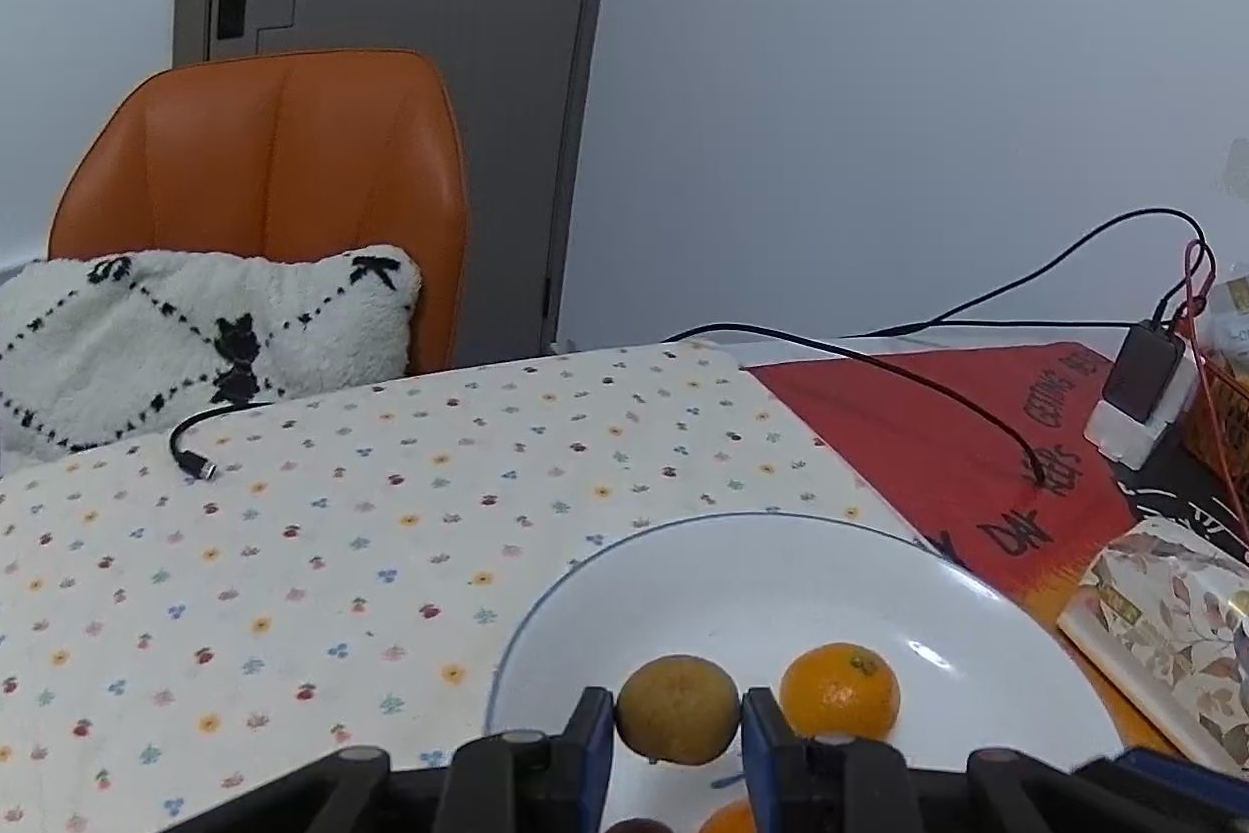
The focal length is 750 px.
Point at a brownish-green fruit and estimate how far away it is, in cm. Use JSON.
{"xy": [677, 707], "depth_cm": 15.1}
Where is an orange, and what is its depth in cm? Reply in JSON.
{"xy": [840, 692], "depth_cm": 22.4}
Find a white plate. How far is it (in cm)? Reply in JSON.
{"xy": [990, 662], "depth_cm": 25.9}
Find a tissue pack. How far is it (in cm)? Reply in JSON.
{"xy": [1200, 642], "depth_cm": 25.6}
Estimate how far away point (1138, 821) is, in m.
0.072
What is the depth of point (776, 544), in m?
0.279
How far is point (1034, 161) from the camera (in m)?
0.702
